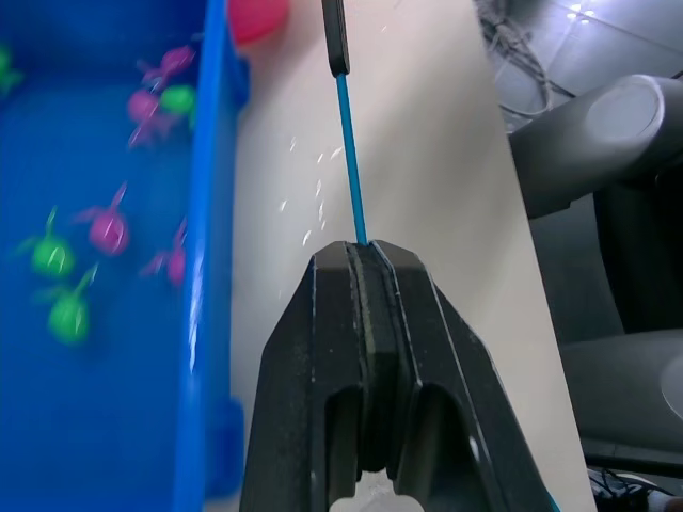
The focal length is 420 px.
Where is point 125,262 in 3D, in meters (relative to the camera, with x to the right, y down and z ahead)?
(-0.105, 0.004, 0.204)

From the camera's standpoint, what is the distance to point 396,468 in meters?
0.066

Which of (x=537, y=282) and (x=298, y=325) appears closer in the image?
(x=298, y=325)

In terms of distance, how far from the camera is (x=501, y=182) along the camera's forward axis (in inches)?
10.24

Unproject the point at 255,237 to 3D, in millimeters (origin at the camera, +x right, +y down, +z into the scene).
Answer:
(-46, -10, 227)

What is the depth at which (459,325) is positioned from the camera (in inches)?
2.59

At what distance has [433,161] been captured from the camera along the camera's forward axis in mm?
264

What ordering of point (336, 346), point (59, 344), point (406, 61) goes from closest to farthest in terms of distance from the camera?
1. point (336, 346)
2. point (59, 344)
3. point (406, 61)

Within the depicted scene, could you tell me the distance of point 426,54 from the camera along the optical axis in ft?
0.967

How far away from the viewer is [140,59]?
23.3 centimetres

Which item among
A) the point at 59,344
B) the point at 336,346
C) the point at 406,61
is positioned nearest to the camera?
the point at 336,346

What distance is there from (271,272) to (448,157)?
5.27 inches

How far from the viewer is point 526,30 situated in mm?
1095

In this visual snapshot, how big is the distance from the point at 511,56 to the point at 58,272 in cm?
116.6

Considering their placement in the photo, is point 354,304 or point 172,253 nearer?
point 354,304

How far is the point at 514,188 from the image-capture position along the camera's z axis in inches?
10.21

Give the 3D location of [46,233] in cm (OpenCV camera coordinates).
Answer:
(-14.6, -1.1, 20.6)

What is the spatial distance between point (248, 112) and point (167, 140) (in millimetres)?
54

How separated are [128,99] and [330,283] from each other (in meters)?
0.223

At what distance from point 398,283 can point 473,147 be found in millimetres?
225

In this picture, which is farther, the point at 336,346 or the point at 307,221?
the point at 307,221

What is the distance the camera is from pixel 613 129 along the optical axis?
1.166 feet

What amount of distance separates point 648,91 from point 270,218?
0.336 m
